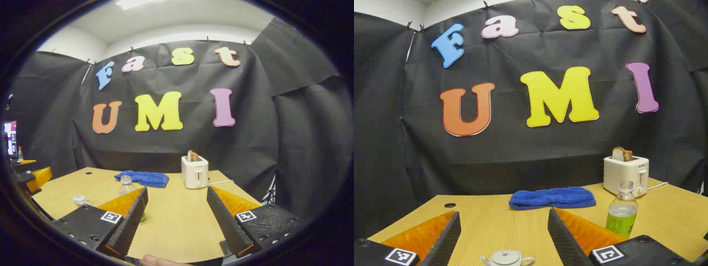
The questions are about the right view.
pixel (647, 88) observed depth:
28 inches
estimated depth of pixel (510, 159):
31 inches
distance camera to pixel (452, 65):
35 inches
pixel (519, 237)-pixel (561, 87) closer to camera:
Pixel (519, 237)
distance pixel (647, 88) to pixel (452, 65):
42 inches
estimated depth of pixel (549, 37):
33 inches
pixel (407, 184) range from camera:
30 inches
